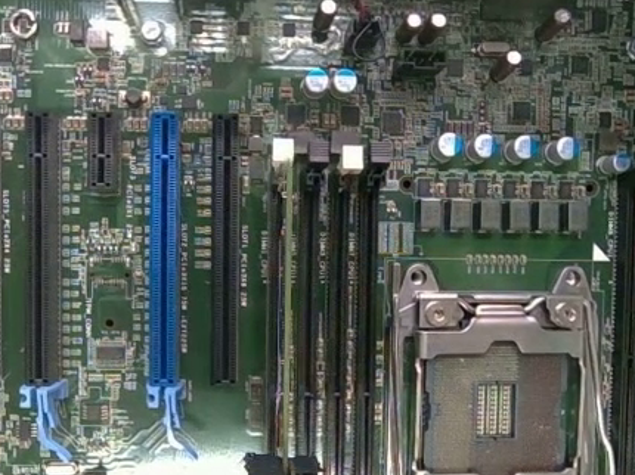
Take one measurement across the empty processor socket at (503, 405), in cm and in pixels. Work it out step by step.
Physical size ≈ 7.4 cm
Edge pixels: (393, 402), (595, 408)
Size in the image = √((595 - 393)² + (408 - 402)²) = 202 px
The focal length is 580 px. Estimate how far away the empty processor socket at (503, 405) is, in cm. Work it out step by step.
Distance from the camera = focal length · physical size / size in the image = 580 · 7.4 / 202 = 21.2 cm
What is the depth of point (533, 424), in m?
0.206
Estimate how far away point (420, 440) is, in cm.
20.4
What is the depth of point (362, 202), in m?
0.200
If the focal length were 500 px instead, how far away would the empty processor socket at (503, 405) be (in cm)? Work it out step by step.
Distance from the camera = focal length · physical size / size in the image = 500 · 7.4 / 202 = 18.3 cm
